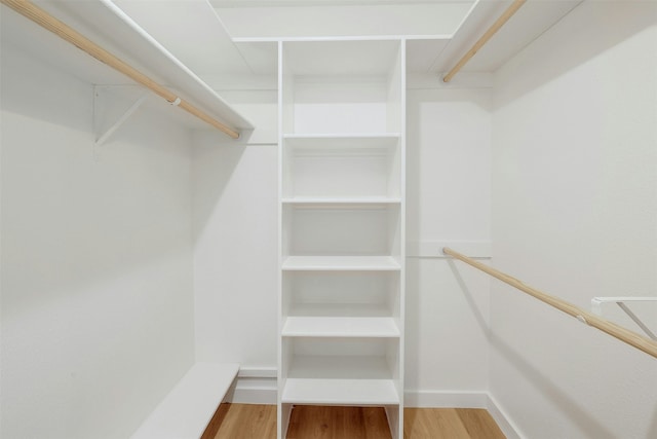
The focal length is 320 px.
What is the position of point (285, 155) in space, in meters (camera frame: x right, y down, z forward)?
(-0.21, -0.32, 1.60)

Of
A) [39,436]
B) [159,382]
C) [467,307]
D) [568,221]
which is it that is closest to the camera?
[39,436]

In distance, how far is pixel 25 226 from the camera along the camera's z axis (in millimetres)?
896

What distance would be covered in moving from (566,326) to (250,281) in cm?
156

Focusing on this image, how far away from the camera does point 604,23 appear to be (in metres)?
1.08

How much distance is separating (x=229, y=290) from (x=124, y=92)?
117 centimetres

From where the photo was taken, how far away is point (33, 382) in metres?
0.93

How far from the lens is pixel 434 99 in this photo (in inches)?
73.7

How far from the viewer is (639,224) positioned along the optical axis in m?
0.96

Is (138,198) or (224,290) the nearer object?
(138,198)

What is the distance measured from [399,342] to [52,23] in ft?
5.25

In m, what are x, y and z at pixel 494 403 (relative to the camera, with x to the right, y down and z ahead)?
(0.94, 1.04, 1.79)

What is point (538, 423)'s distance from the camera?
1421mm

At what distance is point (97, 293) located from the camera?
1156mm

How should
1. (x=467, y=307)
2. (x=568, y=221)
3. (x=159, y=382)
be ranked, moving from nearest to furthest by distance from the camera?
(x=568, y=221) → (x=159, y=382) → (x=467, y=307)

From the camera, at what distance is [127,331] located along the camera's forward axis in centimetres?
132

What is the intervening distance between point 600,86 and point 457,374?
1.61 meters

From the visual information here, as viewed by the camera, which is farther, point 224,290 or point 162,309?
point 224,290

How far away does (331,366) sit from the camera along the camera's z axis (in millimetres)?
1805

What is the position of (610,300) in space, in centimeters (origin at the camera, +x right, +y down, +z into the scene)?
(64, 18, 72)

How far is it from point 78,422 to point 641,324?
168 cm

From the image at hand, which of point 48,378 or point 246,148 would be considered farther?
point 246,148

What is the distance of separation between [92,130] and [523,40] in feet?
6.09
